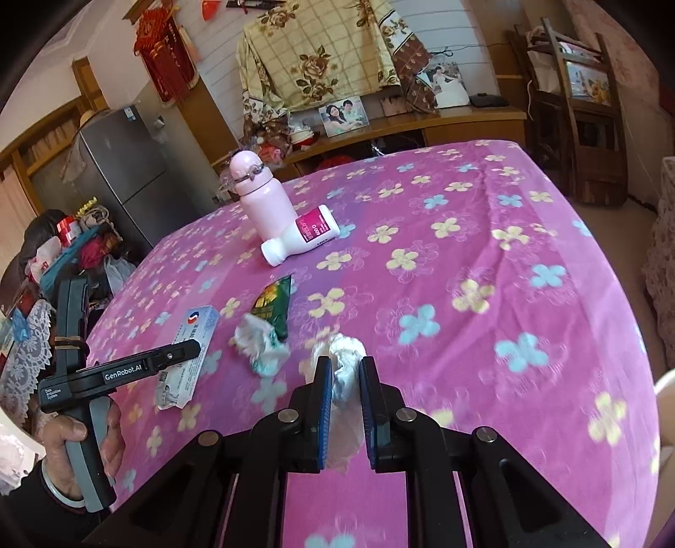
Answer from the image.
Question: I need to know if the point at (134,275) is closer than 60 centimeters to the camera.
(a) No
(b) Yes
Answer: a

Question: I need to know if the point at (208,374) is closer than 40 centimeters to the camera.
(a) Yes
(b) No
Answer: a

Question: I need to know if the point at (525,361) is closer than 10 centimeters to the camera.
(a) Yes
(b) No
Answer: b

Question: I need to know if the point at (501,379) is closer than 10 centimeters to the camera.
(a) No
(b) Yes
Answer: a

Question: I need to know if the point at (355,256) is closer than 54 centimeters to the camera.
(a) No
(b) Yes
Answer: b

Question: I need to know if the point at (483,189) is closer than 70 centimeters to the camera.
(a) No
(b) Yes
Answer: b

